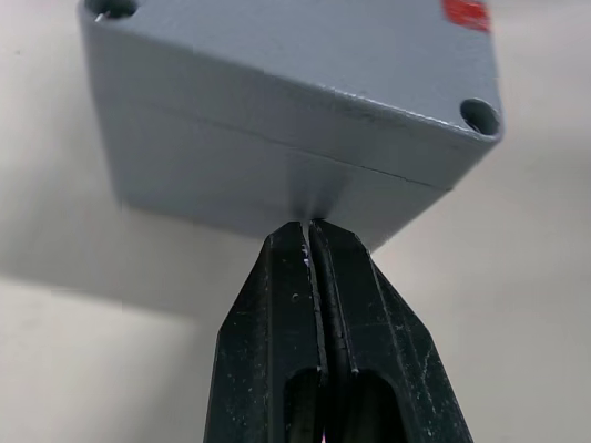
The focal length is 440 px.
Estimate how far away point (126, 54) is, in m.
0.064
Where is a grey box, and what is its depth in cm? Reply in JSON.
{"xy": [282, 79], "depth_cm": 6.4}
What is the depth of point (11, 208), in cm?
10.3
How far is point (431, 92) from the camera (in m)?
0.071
